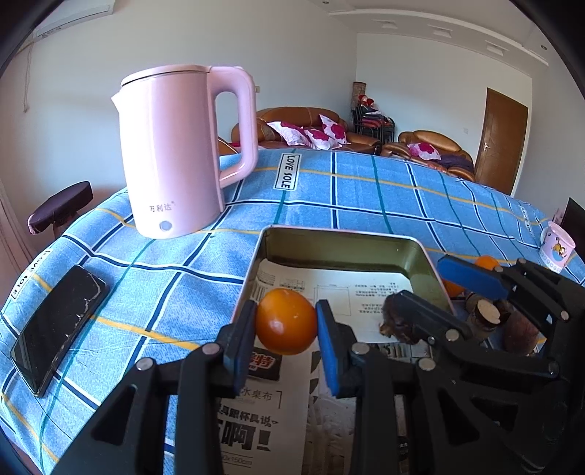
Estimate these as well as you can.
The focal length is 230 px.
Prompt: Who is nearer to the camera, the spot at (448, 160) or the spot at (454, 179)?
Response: The spot at (454, 179).

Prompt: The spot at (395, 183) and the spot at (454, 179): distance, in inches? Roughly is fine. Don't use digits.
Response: Seven inches.

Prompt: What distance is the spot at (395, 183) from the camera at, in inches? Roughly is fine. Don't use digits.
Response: Fourteen inches.

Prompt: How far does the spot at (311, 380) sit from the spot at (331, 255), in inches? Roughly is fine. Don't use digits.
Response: Five inches.

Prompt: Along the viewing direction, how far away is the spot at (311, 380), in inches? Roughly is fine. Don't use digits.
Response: Five inches.

